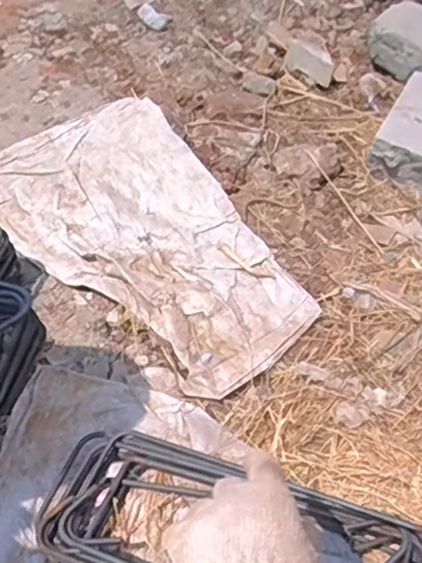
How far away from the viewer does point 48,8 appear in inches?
63.73

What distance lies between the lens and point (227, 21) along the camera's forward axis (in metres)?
1.68

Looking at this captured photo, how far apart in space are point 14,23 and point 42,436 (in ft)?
3.90

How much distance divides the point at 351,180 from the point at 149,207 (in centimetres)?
43.3

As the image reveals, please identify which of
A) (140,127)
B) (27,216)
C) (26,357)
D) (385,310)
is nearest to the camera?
(26,357)

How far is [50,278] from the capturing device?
3.205 ft

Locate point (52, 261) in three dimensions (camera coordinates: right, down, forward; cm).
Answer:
(-26.6, -3.2, 99.4)

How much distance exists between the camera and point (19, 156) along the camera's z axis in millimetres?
1161

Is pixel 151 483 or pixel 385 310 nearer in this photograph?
pixel 151 483

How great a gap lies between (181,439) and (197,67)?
1.02 m

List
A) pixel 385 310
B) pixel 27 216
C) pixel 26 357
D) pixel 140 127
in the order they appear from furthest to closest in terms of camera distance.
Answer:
pixel 140 127
pixel 27 216
pixel 385 310
pixel 26 357

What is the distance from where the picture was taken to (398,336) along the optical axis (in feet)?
3.01

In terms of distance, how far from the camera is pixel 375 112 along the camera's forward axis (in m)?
1.44

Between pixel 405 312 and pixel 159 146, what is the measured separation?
1.947 ft

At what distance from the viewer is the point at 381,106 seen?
57.99 inches

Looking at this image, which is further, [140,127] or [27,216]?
[140,127]

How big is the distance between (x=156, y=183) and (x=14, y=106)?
40.4 cm

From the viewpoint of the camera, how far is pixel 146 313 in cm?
92.6

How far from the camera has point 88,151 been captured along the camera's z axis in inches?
47.09

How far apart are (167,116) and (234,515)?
105.3 cm

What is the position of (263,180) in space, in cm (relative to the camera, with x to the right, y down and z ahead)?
(10.7, -20.3, 116.7)

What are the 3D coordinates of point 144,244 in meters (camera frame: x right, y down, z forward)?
(-0.114, -0.064, 1.010)

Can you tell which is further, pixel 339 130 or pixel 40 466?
pixel 339 130
